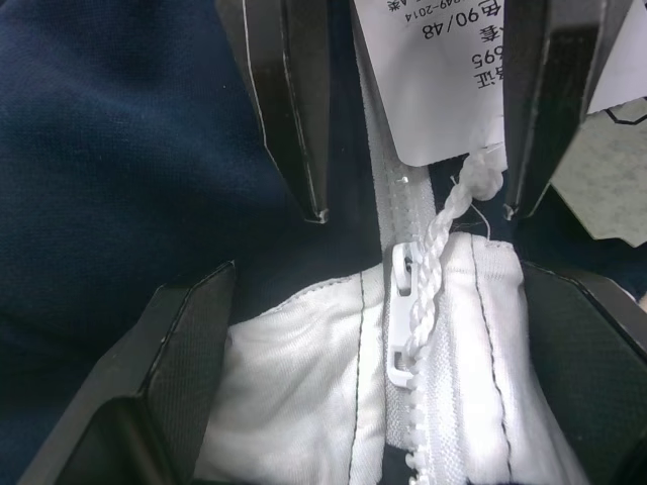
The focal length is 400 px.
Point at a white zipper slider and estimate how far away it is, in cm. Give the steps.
Pixel: (405, 253)
Endpoints: (397, 385), (407, 243)
Size in pixels = √((407 − 397)² + (385 − 243)²) = 142 px
Physical size ≈ 3.4 cm
Depth = focal length × physical size ÷ size in pixels = 400 × 3.4 ÷ 142 = 9.6 cm
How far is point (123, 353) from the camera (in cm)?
6.3
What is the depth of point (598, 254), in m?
0.098
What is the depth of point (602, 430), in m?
0.066
